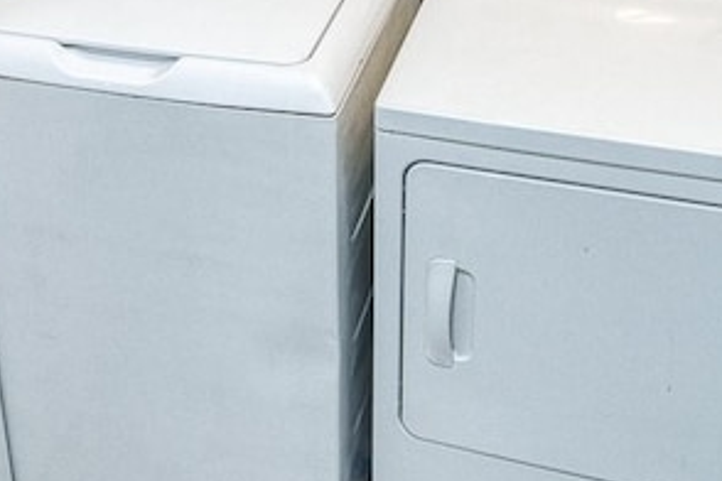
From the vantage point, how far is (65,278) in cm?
179

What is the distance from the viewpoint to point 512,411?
1.66m

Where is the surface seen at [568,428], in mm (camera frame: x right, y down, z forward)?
(279, 252, 1649)

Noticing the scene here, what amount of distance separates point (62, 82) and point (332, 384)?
1.81 ft

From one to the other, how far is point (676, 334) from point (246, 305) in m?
0.58

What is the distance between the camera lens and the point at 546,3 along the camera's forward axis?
5.93 ft

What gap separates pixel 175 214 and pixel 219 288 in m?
0.12

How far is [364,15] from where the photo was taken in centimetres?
172

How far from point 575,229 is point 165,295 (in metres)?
0.60

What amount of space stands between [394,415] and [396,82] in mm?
484

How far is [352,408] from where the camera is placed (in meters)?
1.86

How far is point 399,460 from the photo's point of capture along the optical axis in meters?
1.79

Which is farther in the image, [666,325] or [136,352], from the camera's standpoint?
[136,352]

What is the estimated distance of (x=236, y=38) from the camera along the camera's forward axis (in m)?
1.62

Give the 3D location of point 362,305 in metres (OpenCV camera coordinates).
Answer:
(0.00, 0.10, 1.85)

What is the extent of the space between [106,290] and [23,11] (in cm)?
41

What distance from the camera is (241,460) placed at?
1.86 metres

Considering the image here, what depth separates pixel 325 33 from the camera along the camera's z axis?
164cm

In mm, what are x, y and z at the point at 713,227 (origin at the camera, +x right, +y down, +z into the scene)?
(422, -16, 1448)
